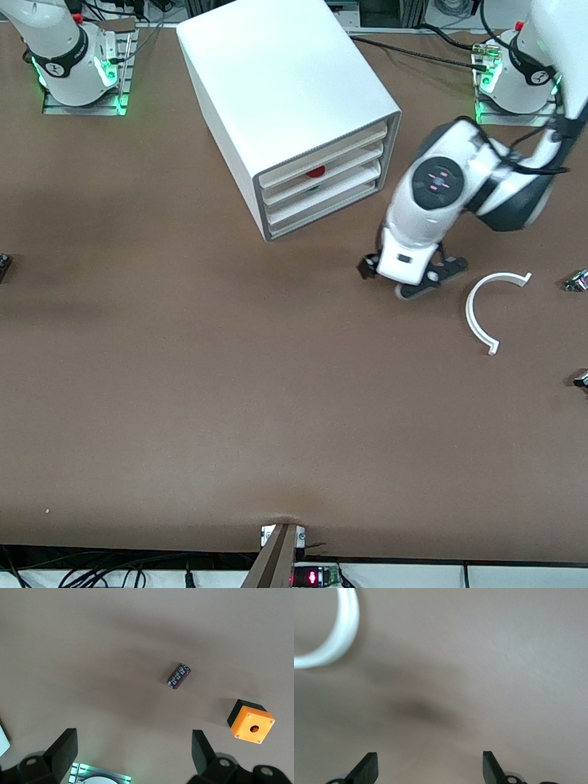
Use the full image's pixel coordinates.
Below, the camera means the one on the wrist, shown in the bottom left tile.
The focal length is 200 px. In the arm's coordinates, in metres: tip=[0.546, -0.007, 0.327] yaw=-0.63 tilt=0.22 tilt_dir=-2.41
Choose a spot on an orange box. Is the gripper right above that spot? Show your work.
Orange box: pixel (252, 723)
Going straight down, the gripper lands at: (149, 643)
Gap right in the picture ≈ 0.246 m
Gap up in the picture ≈ -0.183 m
Picture right, in the arm's axes = (cos(yaw), sin(yaw)) = (cos(-0.63), sin(-0.63)) = (0.808, -0.589)
Picture up, in the arm's axes = (-sin(yaw), cos(yaw)) = (0.589, 0.808)
Move = gap right × picture right + gap up × picture up = 0.246 × (0.808, -0.589) + (-0.183) × (0.589, 0.808) = (0.091, -0.293) m
Goal = tip + move = (0.546, -0.007) + (0.091, -0.293) = (0.637, -0.300) m
Distance to move = √(0.091² + (-0.293)²) = 0.307 m
Lined up (within 0.02 m)? 0.307 ≥ 0.02, so no
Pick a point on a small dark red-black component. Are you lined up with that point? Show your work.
Small dark red-black component: pixel (179, 675)
Going straight down, the gripper lands at: (149, 643)
Gap right in the picture ≈ 0.069 m
Gap up in the picture ≈ -0.073 m
Picture right, in the arm's axes = (cos(yaw), sin(yaw)) = (cos(-0.63), sin(-0.63)) = (0.808, -0.589)
Picture up, in the arm's axes = (-sin(yaw), cos(yaw)) = (0.589, 0.808)
Move = gap right × picture right + gap up × picture up = 0.069 × (0.808, -0.589) + (-0.073) × (0.589, 0.808) = (0.013, -0.100) m
Goal = tip + move = (0.546, -0.007) + (0.013, -0.100) = (0.559, -0.107) m
Distance to move = √(0.013² + (-0.100)²) = 0.101 m
Lined up (within 0.02 m)? 0.101 ≥ 0.02, so no
